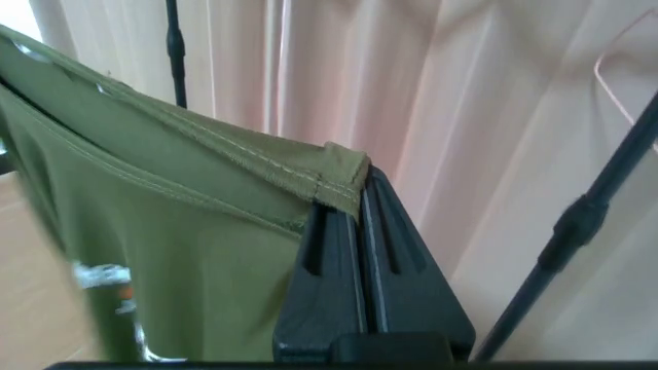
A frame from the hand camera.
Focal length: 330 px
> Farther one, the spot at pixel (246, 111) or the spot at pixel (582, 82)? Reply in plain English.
The spot at pixel (246, 111) is farther.
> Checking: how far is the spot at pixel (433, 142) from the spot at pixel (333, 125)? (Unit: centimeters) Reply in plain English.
Looks like 21.3 cm.
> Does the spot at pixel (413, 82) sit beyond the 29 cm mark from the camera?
Yep
